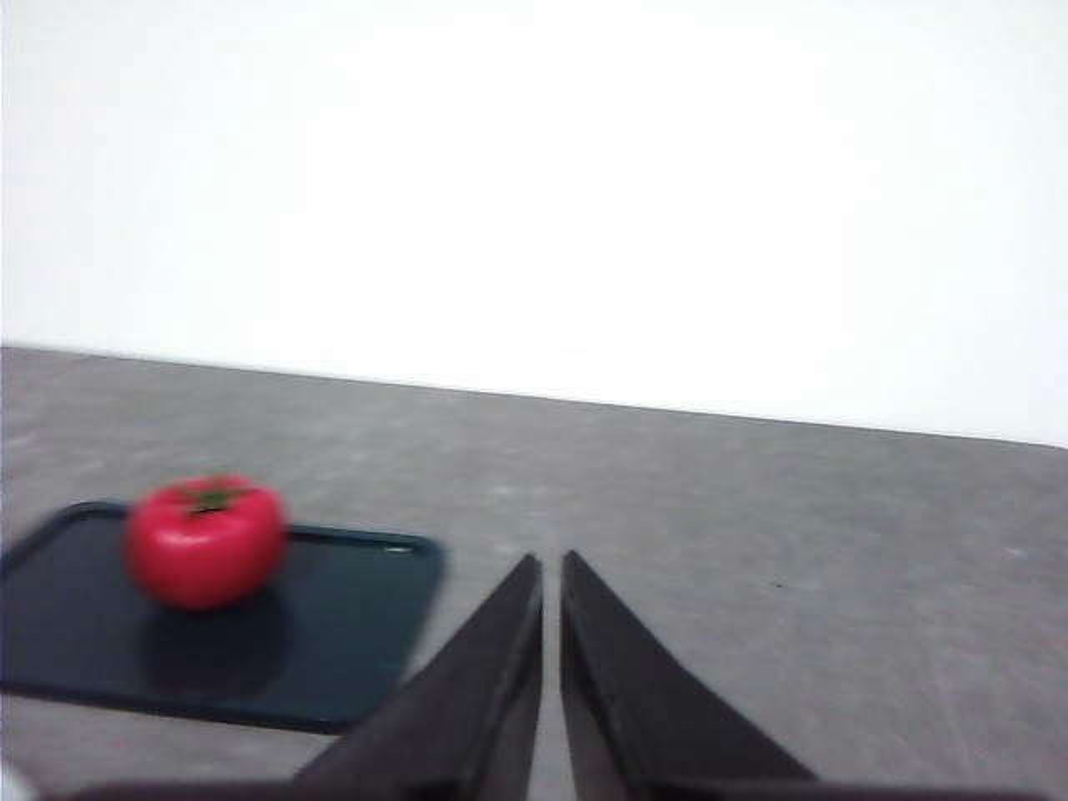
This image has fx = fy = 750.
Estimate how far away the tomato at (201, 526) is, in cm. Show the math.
Physical span ~ 7.3 cm
Endpoints: (190, 480), (221, 603)
Span in pixels = sqrt((221 - 190)**2 + (603 - 480)**2) = 127 px
Distance = focal length * physical span / span in pixels = 750 * 7.3 / 127 = 43.1 cm
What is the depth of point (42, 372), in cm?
73.1
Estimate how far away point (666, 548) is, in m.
0.539
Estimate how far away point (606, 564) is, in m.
0.515
